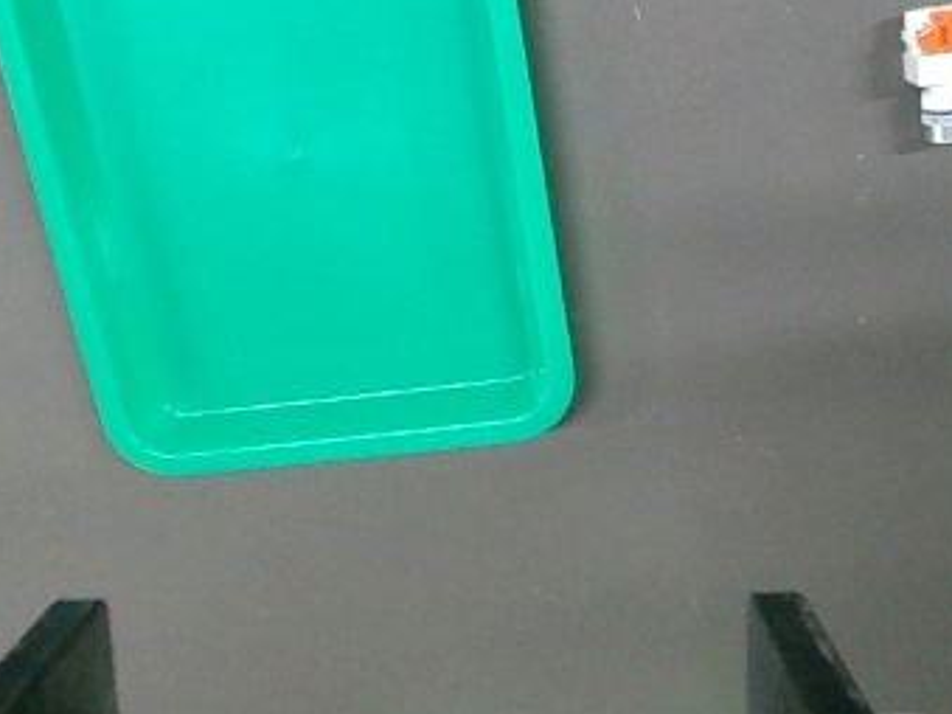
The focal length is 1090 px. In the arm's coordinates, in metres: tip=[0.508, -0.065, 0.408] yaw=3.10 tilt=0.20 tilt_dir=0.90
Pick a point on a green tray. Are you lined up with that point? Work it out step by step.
Green tray: at (254, 12)
Where the gripper would land: (577, 178)
Error right in the image ≈ -0.164 m
Error up in the image ≈ 0.087 m
Image right, in the arm's axes = (cos(yaw), sin(yaw)) = (cos(3.10), sin(3.10)) = (-0.999, 0.042)
Image up, in the arm's axes = (-sin(yaw), cos(yaw)) = (-0.042, -0.999)
Move = error right × image right + error up × image up = -0.164 × (-0.999, 0.042) + 0.087 × (-0.042, -0.999) = (0.160, -0.094) m
New position = tip + move = (0.508, -0.065) + (0.160, -0.094) = (0.668, -0.159) m
Length of the move = √(0.160² + (-0.094)²) = 0.186 m
Lined up (within 0.02 m)? 0.186 ≥ 0.02, so no
